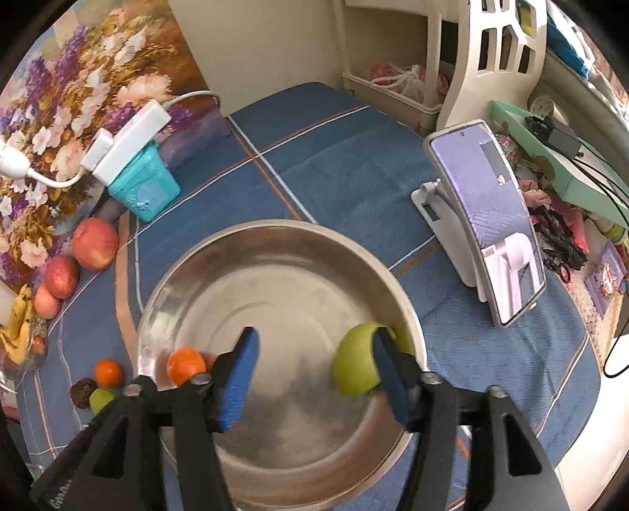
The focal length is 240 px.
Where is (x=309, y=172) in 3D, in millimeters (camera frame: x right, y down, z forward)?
(-4, -108, 250)

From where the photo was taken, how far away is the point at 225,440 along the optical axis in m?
0.154

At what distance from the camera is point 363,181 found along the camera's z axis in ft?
0.768

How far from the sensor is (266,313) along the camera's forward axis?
19.6cm

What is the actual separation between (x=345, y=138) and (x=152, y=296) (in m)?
0.278

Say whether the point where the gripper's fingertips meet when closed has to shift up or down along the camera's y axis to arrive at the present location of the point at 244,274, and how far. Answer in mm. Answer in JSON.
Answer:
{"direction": "up", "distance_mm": 32}

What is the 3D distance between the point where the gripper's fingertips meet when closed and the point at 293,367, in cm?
6.2

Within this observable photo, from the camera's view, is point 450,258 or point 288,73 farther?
point 288,73

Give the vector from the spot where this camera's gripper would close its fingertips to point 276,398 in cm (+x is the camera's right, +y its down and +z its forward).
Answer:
(-3.0, 6.3, 3.7)

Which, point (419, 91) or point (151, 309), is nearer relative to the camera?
point (151, 309)

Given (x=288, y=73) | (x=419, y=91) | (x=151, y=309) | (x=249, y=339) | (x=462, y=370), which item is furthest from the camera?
(x=288, y=73)

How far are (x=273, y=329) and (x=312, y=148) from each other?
21.5cm

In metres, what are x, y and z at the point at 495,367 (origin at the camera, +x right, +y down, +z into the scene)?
(0.147, 0.079, 0.143)

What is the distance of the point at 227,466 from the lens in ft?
0.449

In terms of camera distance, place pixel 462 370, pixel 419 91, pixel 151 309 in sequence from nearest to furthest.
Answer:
pixel 462 370, pixel 151 309, pixel 419 91

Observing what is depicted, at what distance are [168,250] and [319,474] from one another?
0.261 metres

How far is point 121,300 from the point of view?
219 mm

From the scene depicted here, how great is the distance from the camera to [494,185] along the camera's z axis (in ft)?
0.448

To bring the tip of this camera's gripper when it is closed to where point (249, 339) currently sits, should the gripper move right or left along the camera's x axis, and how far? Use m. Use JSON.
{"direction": "left", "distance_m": 0.030}

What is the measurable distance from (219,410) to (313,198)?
0.685 feet

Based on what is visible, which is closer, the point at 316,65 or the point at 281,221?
the point at 281,221

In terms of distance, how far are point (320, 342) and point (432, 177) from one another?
204 mm

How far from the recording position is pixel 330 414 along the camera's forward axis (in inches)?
6.12

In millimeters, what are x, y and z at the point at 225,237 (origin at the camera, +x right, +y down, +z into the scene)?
(-75, -28, 195)

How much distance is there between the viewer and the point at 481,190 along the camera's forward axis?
0.451 ft

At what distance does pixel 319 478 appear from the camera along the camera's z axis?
0.125m

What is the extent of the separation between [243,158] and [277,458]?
33.0 cm
